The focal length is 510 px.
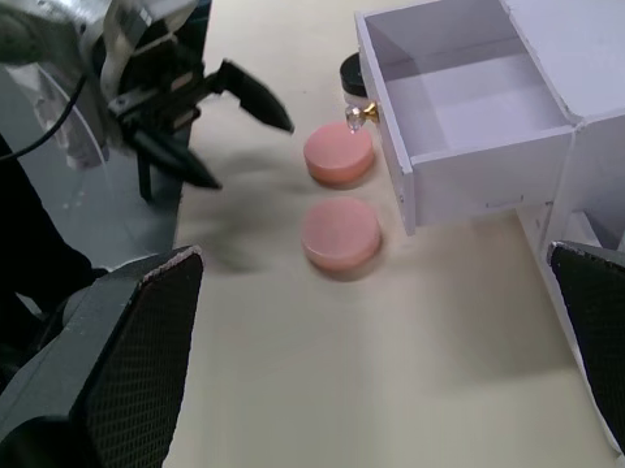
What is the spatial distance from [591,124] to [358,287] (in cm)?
16.7

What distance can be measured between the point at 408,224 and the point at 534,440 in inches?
4.89

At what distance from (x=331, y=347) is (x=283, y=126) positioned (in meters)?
0.167

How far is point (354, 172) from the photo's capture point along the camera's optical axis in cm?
37.8

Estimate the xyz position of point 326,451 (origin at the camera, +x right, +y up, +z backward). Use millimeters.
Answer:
(7, -113, -268)

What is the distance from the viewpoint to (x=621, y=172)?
0.762 ft

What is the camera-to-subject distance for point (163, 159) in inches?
13.06

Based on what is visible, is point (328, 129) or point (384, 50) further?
point (328, 129)

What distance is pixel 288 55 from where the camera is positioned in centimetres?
50.0

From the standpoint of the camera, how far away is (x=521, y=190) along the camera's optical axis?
0.245 meters

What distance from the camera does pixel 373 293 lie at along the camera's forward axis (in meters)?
0.322

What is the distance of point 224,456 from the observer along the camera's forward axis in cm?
27.7

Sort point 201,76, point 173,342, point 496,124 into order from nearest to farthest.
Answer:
point 173,342, point 496,124, point 201,76

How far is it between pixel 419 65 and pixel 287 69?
0.189 meters

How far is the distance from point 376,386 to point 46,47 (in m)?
0.334

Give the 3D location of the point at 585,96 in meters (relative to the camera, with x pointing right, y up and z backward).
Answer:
(0.125, 0.063, -0.225)

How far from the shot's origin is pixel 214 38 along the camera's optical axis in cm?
55.0

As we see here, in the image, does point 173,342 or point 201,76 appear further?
point 201,76

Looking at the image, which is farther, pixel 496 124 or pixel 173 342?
pixel 496 124

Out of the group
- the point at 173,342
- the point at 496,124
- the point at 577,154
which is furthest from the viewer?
the point at 496,124

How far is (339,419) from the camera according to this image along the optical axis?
0.277m

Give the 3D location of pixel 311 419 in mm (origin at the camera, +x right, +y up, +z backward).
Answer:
(0, -100, -280)

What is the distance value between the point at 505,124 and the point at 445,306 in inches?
4.41
